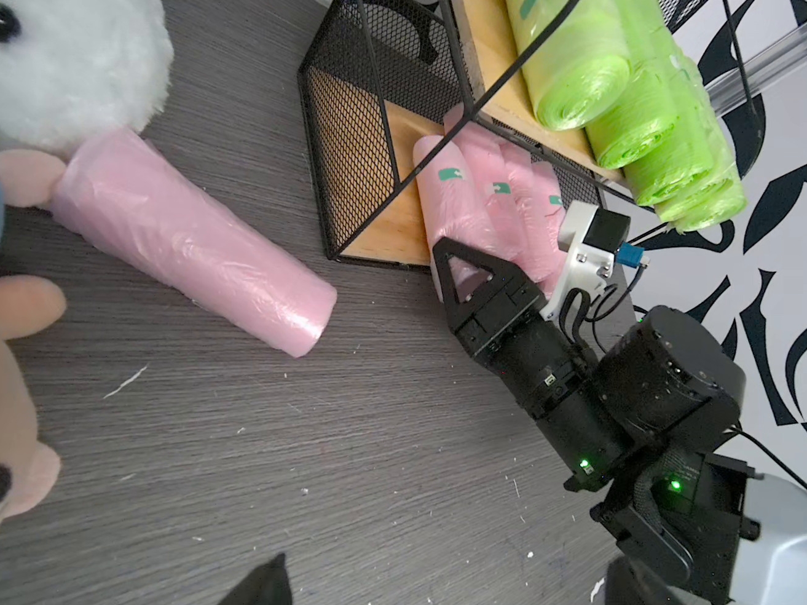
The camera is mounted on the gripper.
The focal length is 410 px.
Which lateral direction should the plush doll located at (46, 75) be displaced in so that it is horizontally centred in the frame, the camera remaining stationary? -> Right
Could you check whether the gripper is right or left of the green roll located at (579, 70) in this image? -> Left
If the pink roll located at (124, 198) were picked up and set down at the green roll located at (579, 70), which way would it have moved across the image: left or right? -> Right
Looking from the pink roll located at (124, 198) in the image, is the green roll located at (579, 70) up or down? -> Up
Measured from the pink roll located at (124, 198), is the plush doll up or down in the camera frame? -> Up
